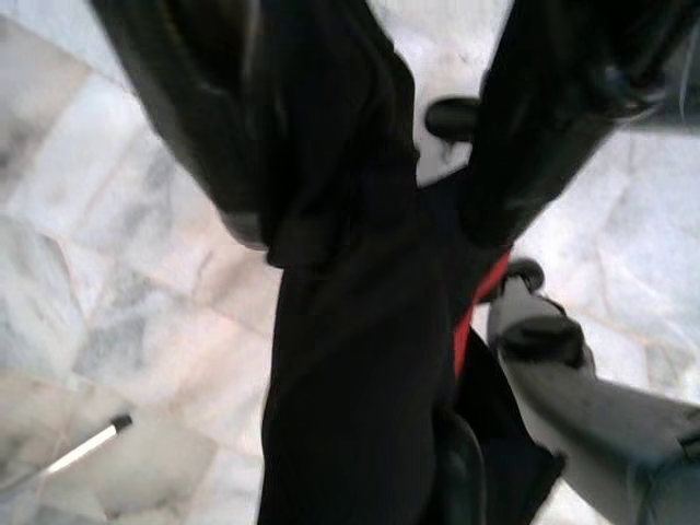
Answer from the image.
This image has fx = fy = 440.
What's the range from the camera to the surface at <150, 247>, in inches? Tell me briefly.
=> Measured from the camera, the surface at <150, 247> is 30.4 in away.
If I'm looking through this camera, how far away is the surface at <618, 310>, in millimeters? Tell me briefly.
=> The distance between the lens and the surface at <618, 310> is 754 mm.
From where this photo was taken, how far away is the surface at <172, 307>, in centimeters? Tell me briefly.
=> The surface at <172, 307> appears at a camera distance of 80.0 cm.
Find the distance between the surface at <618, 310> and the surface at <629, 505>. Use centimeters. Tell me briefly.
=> Straight-line distance, the surface at <618, 310> to the surface at <629, 505>: 59.4 cm.
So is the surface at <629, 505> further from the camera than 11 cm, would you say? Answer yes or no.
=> yes
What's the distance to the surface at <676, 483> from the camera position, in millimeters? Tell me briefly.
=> Relative to the camera, the surface at <676, 483> sits at a depth of 224 mm.
